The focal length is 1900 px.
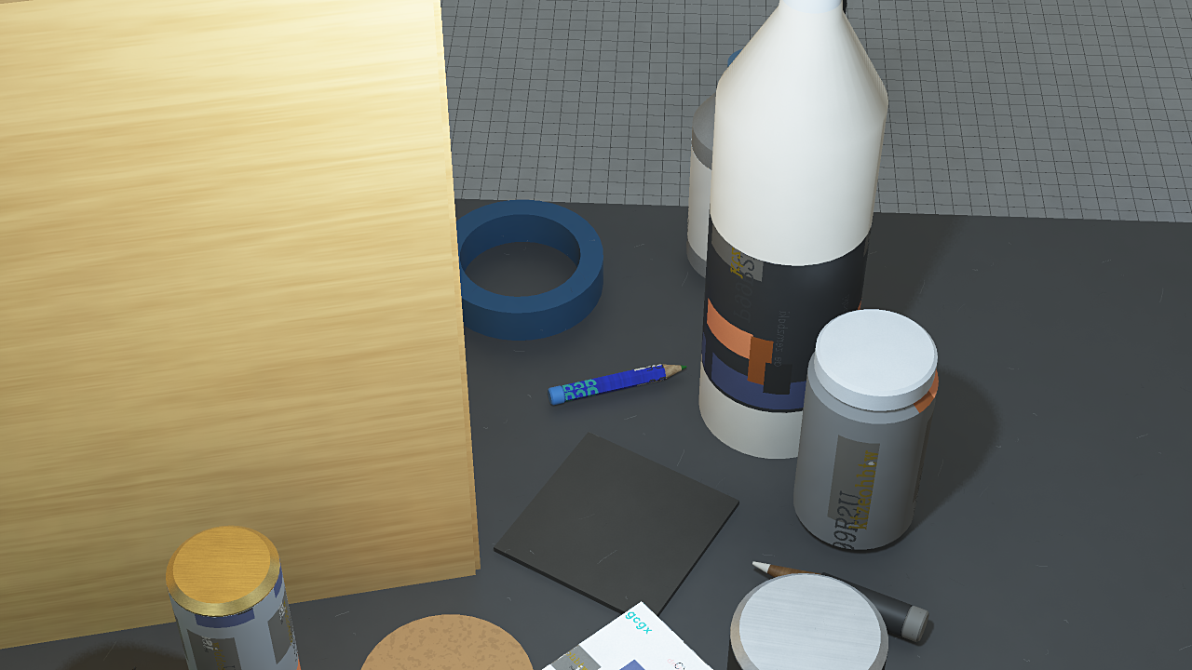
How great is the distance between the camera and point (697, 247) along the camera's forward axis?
1.205 metres

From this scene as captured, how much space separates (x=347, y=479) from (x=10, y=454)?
16.6cm

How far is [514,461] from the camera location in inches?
43.63

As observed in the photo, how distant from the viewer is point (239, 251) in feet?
2.794

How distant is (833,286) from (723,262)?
0.060 m

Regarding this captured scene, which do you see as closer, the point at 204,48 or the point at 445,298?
the point at 204,48

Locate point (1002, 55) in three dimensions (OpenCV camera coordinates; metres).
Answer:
(0.618, -0.425, 2.892)

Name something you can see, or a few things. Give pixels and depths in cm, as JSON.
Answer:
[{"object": "tile", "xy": [616, 527], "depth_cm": 106.9}]

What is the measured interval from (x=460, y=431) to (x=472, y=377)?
0.630 feet

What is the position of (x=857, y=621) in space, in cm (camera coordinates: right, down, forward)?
(12.3, 13.4, 89.4)

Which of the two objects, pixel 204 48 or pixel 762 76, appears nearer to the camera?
pixel 204 48

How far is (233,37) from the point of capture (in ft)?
2.529

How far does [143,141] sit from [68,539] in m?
0.260

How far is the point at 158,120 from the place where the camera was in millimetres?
792

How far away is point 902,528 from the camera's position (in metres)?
1.057

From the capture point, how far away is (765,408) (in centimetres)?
108.0

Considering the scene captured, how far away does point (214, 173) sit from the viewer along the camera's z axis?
0.818m

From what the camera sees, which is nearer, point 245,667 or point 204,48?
point 204,48
